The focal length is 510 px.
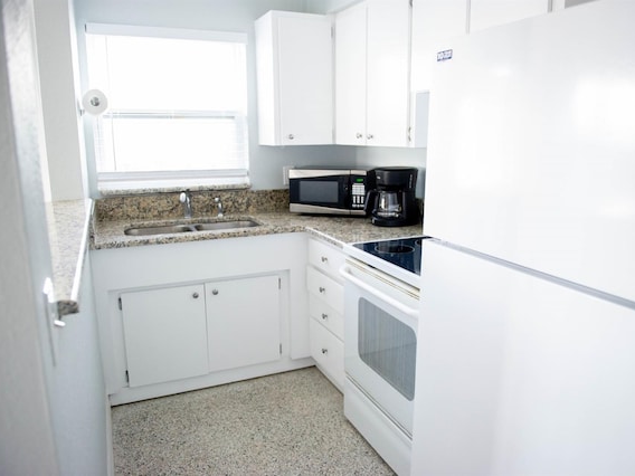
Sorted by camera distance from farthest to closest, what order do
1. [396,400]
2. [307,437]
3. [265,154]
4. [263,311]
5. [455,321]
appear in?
[265,154]
[263,311]
[307,437]
[396,400]
[455,321]

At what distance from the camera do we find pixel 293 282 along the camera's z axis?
290 cm

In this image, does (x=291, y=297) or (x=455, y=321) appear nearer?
(x=455, y=321)

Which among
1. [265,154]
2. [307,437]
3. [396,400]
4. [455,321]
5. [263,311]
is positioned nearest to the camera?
[455,321]

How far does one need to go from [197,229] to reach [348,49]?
4.55ft

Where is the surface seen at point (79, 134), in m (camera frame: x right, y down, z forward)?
(-1.09, -0.48, 2.38)

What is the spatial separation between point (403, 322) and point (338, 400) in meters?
0.99

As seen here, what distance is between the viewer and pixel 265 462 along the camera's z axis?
7.27 ft

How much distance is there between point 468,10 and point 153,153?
6.61ft

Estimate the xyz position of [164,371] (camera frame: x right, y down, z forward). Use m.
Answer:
(-0.80, 0.71, 2.72)

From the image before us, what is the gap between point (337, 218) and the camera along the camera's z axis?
3063 mm

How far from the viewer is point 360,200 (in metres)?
3.01

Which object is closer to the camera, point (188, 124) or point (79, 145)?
point (79, 145)

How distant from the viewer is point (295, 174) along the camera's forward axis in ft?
10.5

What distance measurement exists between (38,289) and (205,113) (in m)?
2.63

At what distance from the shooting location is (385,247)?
7.40ft

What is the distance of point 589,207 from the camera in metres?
1.04

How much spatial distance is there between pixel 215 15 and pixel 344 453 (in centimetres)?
256

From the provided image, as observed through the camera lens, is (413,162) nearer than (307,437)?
No

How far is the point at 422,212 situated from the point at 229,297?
1.16m

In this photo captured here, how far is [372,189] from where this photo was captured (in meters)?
2.94

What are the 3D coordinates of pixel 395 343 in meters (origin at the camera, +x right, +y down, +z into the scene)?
(0.30, 0.41, 1.98)

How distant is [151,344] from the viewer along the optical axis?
8.75 ft
